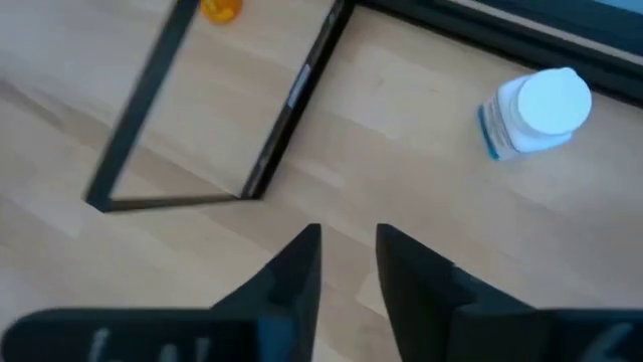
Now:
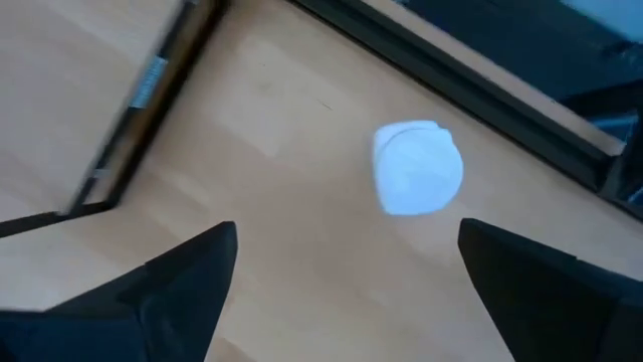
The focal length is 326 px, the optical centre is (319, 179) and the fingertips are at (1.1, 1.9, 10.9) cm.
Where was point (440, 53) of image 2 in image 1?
[534, 31]
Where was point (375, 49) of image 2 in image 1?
[475, 39]
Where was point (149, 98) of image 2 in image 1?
[294, 100]
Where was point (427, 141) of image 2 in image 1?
[554, 80]
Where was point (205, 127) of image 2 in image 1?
[334, 122]
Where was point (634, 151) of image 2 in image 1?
out of view
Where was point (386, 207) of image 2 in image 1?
[515, 143]
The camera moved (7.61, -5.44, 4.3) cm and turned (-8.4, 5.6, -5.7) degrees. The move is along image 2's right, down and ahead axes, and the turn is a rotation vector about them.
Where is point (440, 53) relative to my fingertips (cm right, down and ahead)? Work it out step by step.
Match in image 1: (534, 31)
Lens distortion: small
Corrected for the turn = (534, 31) rotated by (8.4, -5.6, 5.7) degrees = (520, 2)
Parallax in x = 520 - 440 = 80 px
Pixels from centre = 520 - 319 = 201 px
Depth = (focal length * move right - pixels from centre * move ahead) / parallax = (326 * 7.61 - 201 * 4.3) / 80 = (2480.86 - 864.3) / 80 = 1616.56 / 80 = 20.2 cm
Right of the camera = (x - centre x) * depth / focal length = (440 - 319) * 20.2 / 326 = 7.5 cm
Down from the camera = (y - centre y) * depth / focal length = (53 - 179) * 20.2 / 326 = -7.8 cm
From the fingertips = (right, down, depth) - fingertips = (7.5, -7.8, 20.2) - (1.1, 1.9, 10.9) = (6.4, -9.7, 9.3) cm
Is that point where the fingertips would close? no
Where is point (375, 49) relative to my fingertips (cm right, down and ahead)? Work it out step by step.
Match in image 1: (475, 39)
Lens distortion: small
Corrected for the turn = (475, 39) rotated by (8.4, -5.6, 5.7) degrees = (463, 2)
Parallax in x = 463 - 375 = 88 px
Pixels from centre = 463 - 319 = 144 px
Depth = (focal length * move right - pixels from centre * move ahead) / parallax = (326 * 7.61 - 144 * 4.3) / 88 = (2480.86 - 619.2) / 88 = 1861.66 / 88 = 21.2 cm
Right of the camera = (x - centre x) * depth / focal length = (375 - 319) * 21.2 / 326 = 3.6 cm
Down from the camera = (y - centre y) * depth / focal length = (49 - 179) * 21.2 / 326 = -8.5 cm
From the fingertips = (right, down, depth) - fingertips = (3.6, -8.5, 21.2) - (1.1, 1.9, 10.9) = (2.5, -10.4, 10.3) cm
Is that point where the fingertips would close? no
